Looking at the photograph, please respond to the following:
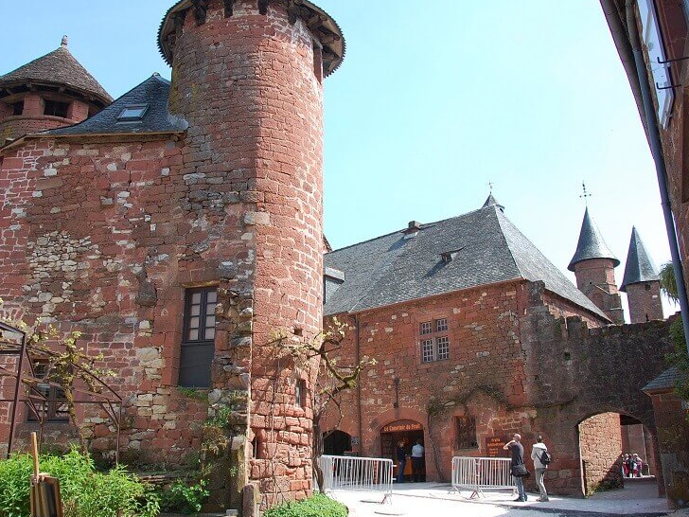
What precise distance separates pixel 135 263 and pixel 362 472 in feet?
23.3

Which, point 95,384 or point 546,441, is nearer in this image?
point 95,384

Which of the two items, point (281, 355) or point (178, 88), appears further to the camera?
point (178, 88)

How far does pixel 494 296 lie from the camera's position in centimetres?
1975

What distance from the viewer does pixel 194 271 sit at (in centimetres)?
1166

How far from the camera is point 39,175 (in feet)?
42.9

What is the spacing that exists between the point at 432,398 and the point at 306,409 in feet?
31.3

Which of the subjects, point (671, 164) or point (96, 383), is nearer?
point (671, 164)

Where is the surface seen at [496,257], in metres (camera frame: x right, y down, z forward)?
(4.63, -0.04, 20.89)

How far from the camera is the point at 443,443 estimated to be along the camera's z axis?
19792mm

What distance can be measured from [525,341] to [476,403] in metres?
2.25

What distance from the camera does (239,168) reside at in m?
12.1

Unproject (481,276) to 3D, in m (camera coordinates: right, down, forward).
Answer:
(4.06, 0.52, 20.33)

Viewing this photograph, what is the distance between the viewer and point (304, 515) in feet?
33.0

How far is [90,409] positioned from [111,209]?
3571mm

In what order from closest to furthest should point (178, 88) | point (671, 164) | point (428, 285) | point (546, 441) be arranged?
point (671, 164) < point (178, 88) < point (546, 441) < point (428, 285)

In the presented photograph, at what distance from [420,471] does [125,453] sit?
39.3ft

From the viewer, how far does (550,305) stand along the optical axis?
19.7 m

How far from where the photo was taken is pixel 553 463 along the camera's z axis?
1780 cm

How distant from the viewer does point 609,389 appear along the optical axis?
1747 centimetres

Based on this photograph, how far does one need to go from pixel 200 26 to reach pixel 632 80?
8230mm

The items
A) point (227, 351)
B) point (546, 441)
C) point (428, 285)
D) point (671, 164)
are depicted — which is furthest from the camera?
point (428, 285)

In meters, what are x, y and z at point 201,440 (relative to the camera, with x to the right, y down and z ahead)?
(-2.22, 2.82, 10.61)
